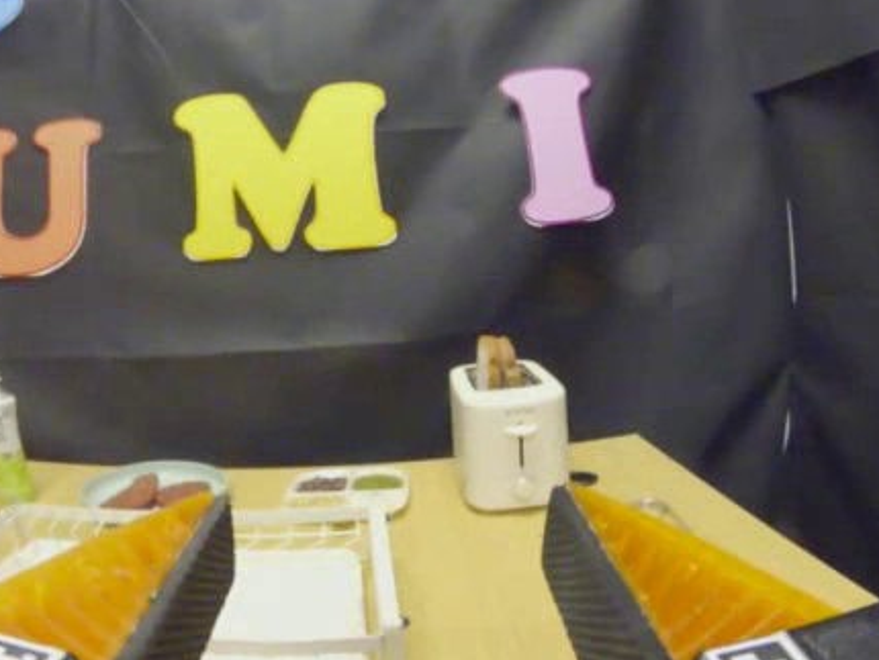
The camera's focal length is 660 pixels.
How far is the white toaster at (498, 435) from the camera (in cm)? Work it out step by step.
Physical size ≈ 13.4 cm
Edges: (451, 438), (568, 432)
Apparent size = √((568 - 451)² + (438 - 432)²) = 117 px
Depth = focal length × physical size / apparent size = 660 × 13.4 / 117 = 75.6 cm
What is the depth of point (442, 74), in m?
1.09
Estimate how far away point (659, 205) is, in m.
1.10
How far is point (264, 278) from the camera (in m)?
1.05
